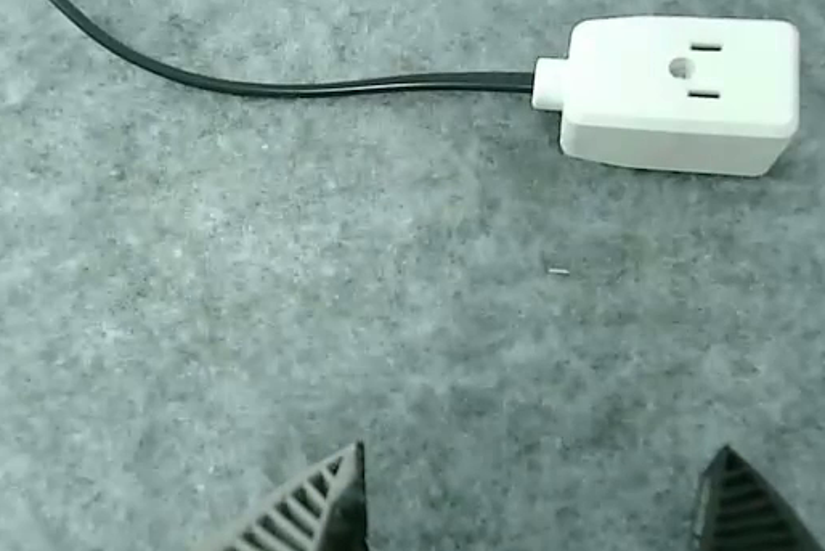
the white outlet socket seen at (679, 93) physical width:
3 centimeters
length estimate for the white outlet socket seen at (679, 93):
6 centimeters
